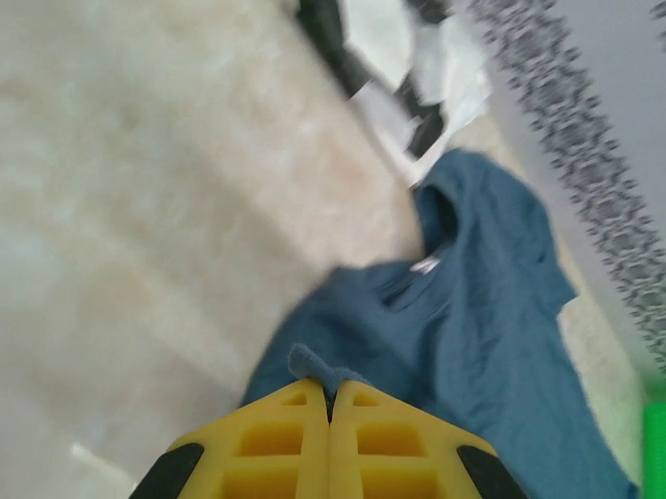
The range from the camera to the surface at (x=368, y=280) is 286 mm.
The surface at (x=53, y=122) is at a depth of 181 mm.
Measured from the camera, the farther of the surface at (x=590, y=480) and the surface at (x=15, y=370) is the surface at (x=590, y=480).
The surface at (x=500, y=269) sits 404 mm from the camera.
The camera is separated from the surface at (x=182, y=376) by 197 mm.
